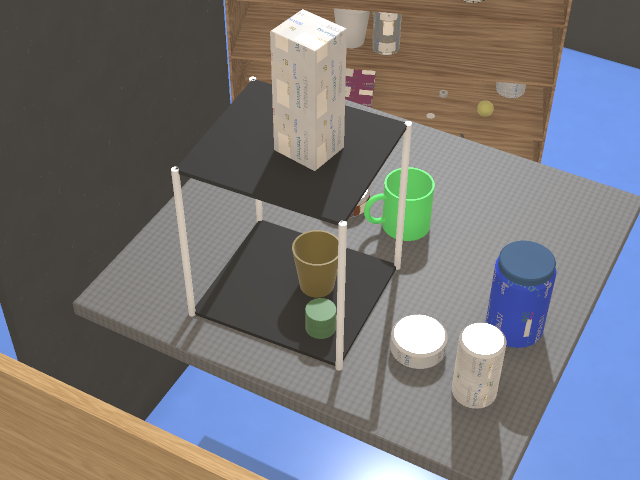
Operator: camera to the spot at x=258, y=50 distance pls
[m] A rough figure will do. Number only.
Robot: 2.6
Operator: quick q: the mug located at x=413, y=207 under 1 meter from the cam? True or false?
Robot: False.
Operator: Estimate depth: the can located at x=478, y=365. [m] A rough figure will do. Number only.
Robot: 1.5
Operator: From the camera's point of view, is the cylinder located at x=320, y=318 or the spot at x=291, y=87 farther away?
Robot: cylinder located at x=320, y=318
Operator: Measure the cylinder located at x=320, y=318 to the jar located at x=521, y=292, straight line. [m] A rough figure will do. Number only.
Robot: 0.3
